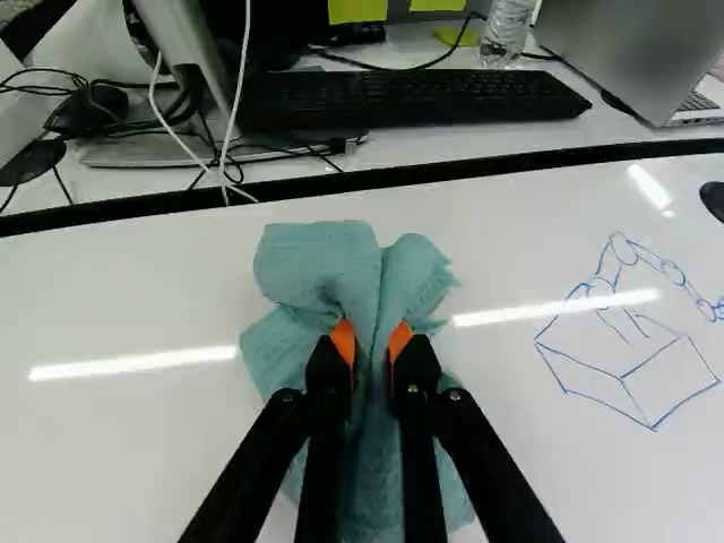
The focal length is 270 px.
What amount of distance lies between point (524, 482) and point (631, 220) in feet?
1.049

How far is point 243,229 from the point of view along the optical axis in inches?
10.54

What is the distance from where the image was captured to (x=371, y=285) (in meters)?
0.153

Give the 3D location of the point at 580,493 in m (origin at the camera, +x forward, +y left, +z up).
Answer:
(0.159, -0.127, -0.129)

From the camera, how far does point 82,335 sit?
0.677 ft

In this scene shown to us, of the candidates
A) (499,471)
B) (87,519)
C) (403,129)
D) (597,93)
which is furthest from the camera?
(597,93)

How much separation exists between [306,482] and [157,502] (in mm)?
135

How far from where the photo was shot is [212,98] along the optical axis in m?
0.282

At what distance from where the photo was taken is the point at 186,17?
22.0 centimetres

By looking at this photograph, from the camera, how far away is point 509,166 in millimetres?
332

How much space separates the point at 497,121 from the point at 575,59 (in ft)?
0.741

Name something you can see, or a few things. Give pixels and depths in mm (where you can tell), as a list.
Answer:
- green towel [322, 266]: 170 mm
- clear bottle [507, 33]
- laptop [627, 51]: 349 mm
- black keyboard [419, 98]: 332 mm

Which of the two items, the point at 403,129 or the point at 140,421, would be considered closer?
the point at 140,421

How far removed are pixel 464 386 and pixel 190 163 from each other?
1.163 feet

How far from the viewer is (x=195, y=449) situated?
168 millimetres

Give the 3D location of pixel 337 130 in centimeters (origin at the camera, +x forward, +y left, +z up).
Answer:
(32.9, 4.1, 18.5)

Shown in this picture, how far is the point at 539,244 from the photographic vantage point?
26.0 cm

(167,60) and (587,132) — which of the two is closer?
(167,60)
